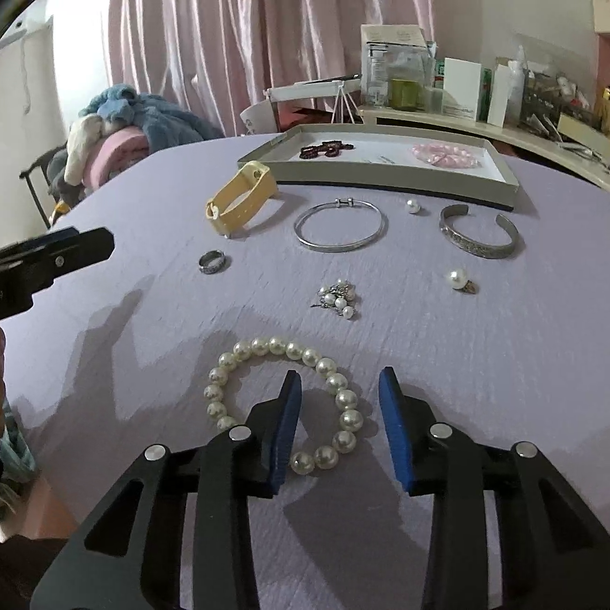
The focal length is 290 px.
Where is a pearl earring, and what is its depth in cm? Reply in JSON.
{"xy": [337, 297], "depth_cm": 16.4}
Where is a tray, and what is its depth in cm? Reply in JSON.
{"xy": [378, 147], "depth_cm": 37.1}
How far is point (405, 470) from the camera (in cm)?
6.7
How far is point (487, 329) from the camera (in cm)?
14.7
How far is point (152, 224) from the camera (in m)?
0.260
